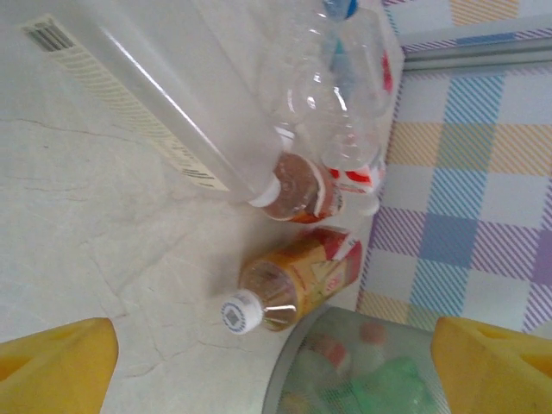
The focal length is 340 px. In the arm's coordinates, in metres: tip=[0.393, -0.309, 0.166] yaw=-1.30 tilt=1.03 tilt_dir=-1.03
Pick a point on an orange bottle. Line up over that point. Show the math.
Orange bottle: at (297, 285)
Going straight down, the gripper lands at: (30, 247)
Gap right in the picture ≈ 0.162 m
Gap up in the picture ≈ -0.070 m
Picture right, in the arm's axes = (cos(yaw), sin(yaw)) = (cos(-1.30), sin(-1.30)) = (0.267, -0.964)
Picture up, in the arm's axes = (-sin(yaw), cos(yaw)) = (0.964, 0.267)
Move = gap right × picture right + gap up × picture up = 0.162 × (0.267, -0.964) + (-0.070) × (0.964, 0.267) = (-0.024, -0.175) m
Target = tip + move = (0.393, -0.309) + (-0.024, -0.175) = (0.369, -0.484) m
Length of the move = √((-0.024)² + (-0.175)²) = 0.177 m
Lined up before the move (within 0.02 m)? 0.177 ≥ 0.02, so no
